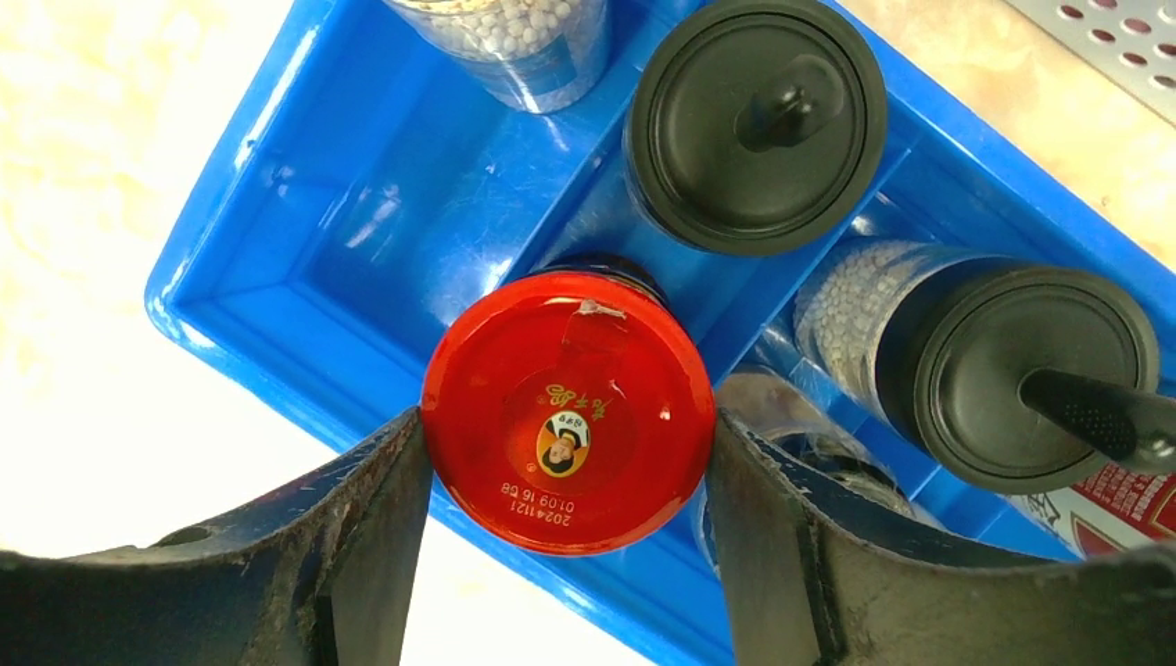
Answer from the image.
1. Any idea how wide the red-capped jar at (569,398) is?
That'd be about 6.3 cm.
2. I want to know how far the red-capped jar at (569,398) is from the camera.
I'd estimate 13.2 cm.
